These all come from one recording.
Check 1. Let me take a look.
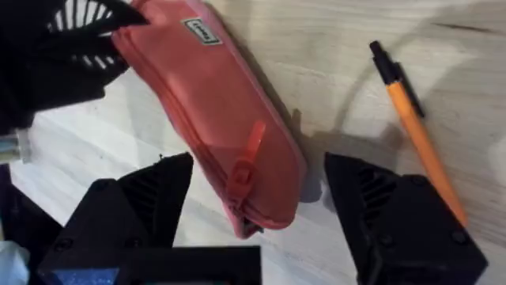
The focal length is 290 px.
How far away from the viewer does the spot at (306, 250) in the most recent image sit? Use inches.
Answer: ~11.2 in
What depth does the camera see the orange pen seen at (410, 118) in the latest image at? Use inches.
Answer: ~8.0 in
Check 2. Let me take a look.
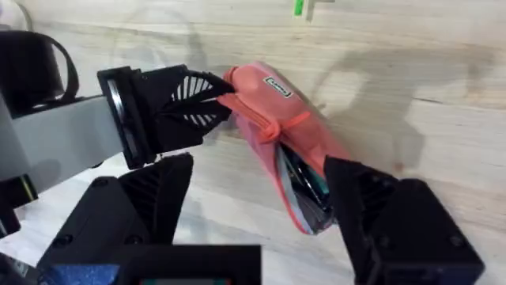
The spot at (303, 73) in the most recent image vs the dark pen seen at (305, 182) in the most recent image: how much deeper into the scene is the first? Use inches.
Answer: ~2.0 in
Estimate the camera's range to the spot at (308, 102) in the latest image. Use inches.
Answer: ~15.0 in
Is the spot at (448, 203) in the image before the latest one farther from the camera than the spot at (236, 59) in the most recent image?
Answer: No
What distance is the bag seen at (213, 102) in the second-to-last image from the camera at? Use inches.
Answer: ~8.6 in
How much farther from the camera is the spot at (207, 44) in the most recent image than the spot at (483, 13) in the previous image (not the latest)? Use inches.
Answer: 9.3 in
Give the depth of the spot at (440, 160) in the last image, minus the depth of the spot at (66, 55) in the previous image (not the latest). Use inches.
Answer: 4.9 in
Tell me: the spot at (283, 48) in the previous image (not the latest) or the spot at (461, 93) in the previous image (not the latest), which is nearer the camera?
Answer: The spot at (461, 93) in the previous image (not the latest)
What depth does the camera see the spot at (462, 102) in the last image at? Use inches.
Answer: ~12.7 in
